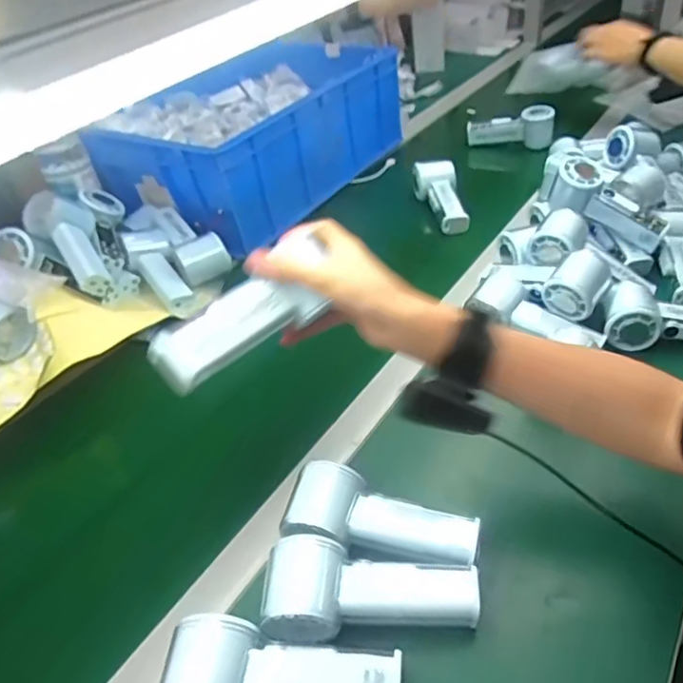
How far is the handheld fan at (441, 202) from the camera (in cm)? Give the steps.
Endpoints: (429, 161), (450, 235)
Real span ≈ 11.6 cm
Span in the image = √((450 − 429)² + (235 − 161)²) = 77 px
Focal length ≈ 580 px
Depth = focal length × real span ÷ span in the image = 580 × 11.6 ÷ 77 = 87.4 cm
